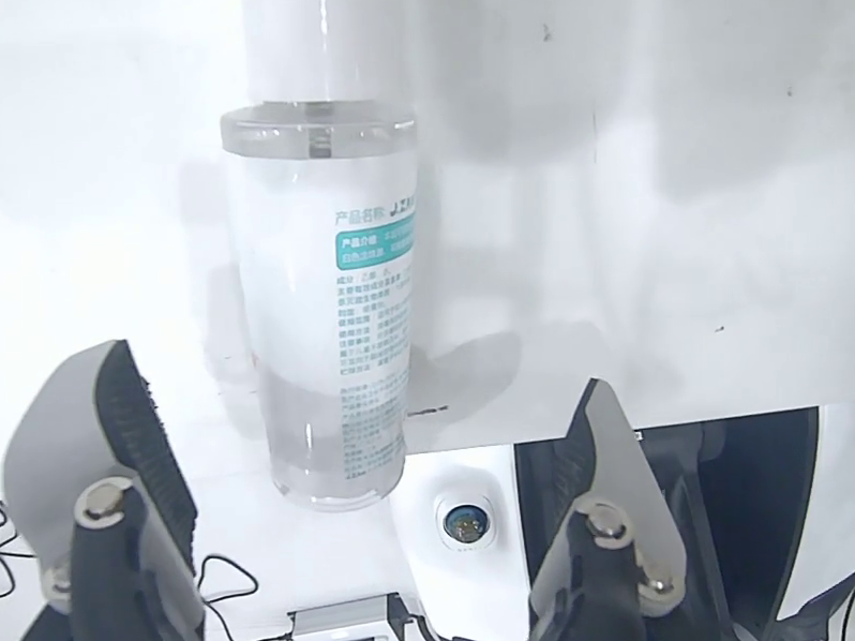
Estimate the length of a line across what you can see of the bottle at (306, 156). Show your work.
Real size ≈ 3.3 cm
Endpoints: (234, 159), (414, 152)
Size in pixels = sqrt((414 - 234)^2 + (159 - 152)^2) = 180 px
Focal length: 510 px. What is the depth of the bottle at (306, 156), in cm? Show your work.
Distance = focal length * real size / size in pixels = 510 * 3.3 / 180 = 9.3 cm
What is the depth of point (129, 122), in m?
0.119
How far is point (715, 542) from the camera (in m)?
0.667
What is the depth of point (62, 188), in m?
0.127
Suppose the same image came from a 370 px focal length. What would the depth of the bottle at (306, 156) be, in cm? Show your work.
Distance = focal length * real size / size in pixels = 370 * 3.3 / 180 = 6.8 cm
